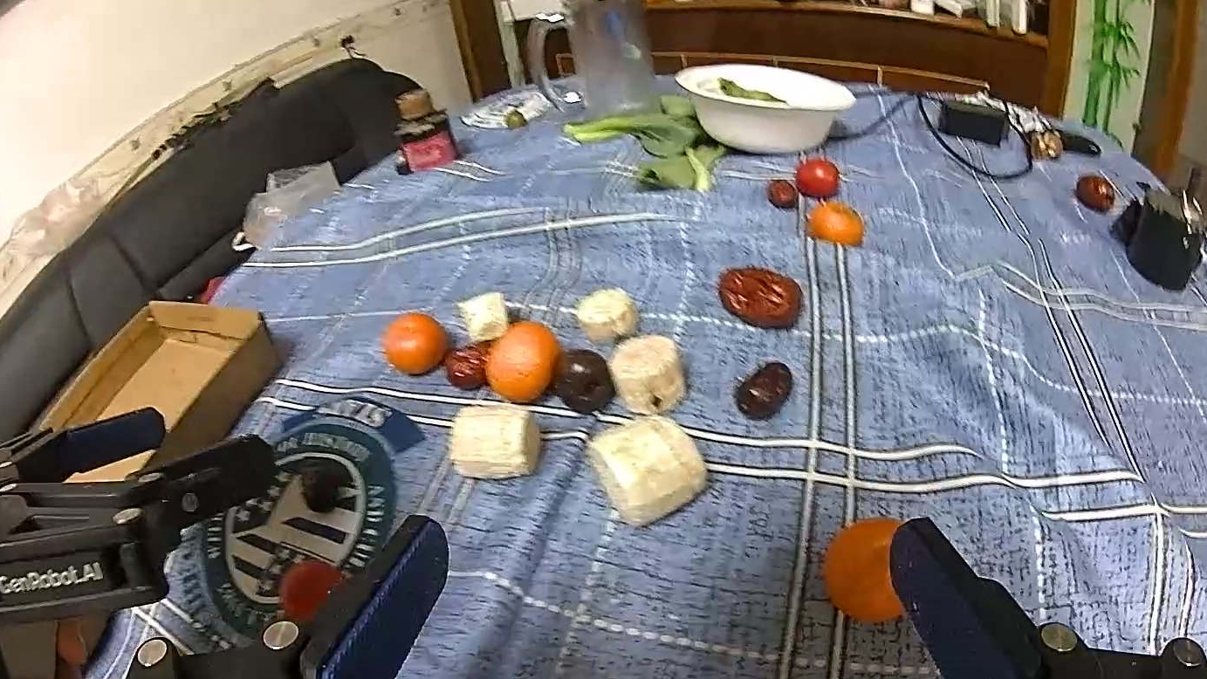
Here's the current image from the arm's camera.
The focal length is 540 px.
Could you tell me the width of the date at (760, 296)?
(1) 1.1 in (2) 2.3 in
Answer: (1) 1.1 in
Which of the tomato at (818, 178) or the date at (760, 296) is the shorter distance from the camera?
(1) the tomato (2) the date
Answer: (2) the date
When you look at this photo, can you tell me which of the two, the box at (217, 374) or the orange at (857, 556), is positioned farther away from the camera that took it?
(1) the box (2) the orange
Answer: (1) the box
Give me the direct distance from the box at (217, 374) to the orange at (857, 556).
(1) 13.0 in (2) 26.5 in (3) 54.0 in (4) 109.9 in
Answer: (1) 13.0 in
